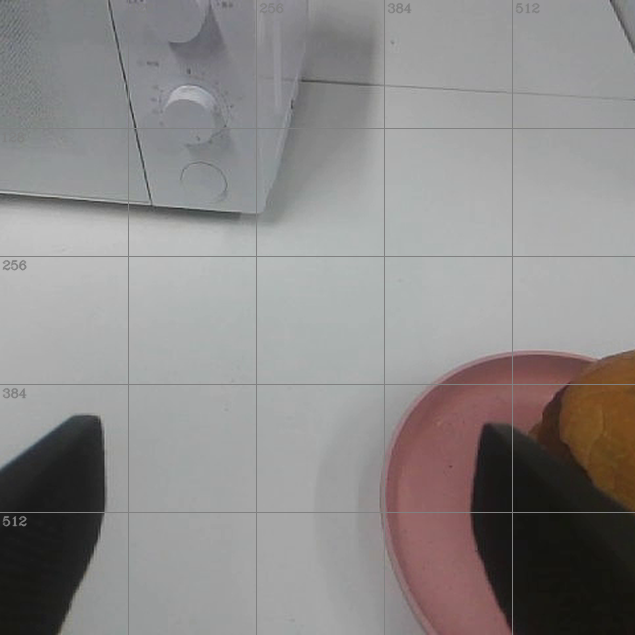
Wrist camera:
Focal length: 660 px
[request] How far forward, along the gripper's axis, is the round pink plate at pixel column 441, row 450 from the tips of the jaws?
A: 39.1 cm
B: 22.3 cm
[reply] B
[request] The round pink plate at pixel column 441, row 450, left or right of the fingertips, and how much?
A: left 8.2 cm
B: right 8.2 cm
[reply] B
